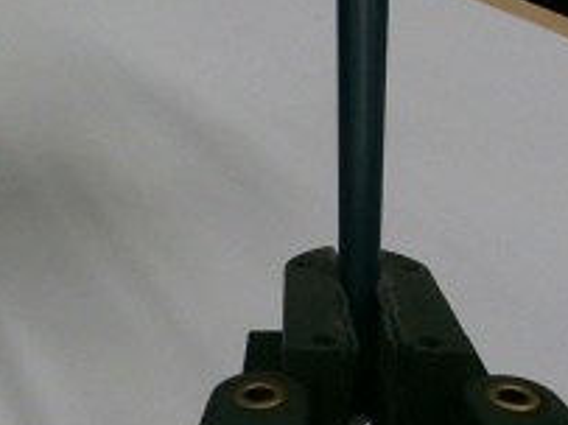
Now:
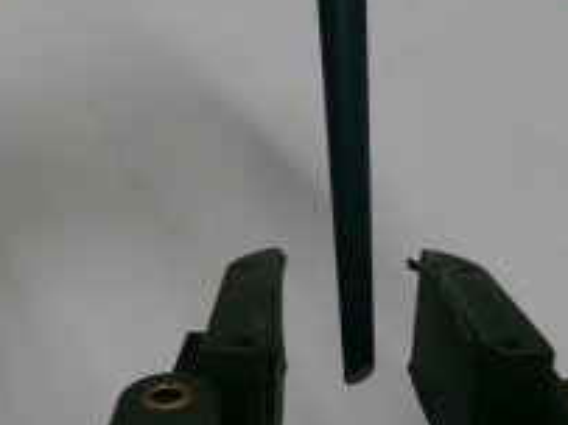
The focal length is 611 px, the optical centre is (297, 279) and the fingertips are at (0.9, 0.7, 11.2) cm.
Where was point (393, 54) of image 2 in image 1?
[302, 67]
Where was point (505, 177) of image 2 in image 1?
[406, 180]
